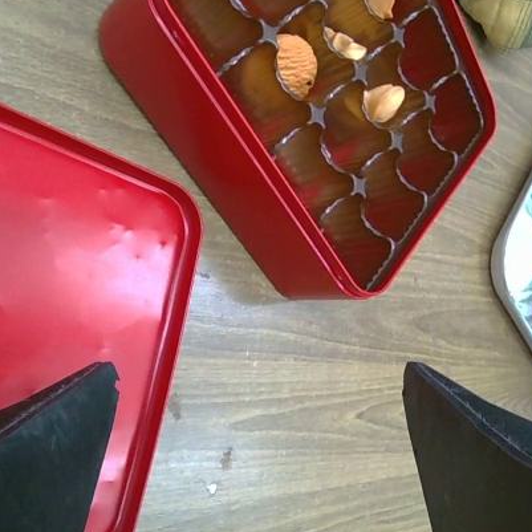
### Imagine a barrier running down the left edge of the frame. Which would be nearer to it sideways, the gridded insert or the red lid?
[A] the gridded insert
[B] the red lid
B

### If the camera were level and pointing due south, would the gridded insert be toward the west or east?
[A] west
[B] east
A

### A vertical line starts at the photo's centre and slides sideways. To cross the red lid before reaching a side edge, which way should it slide, left or right?
[A] right
[B] left
B

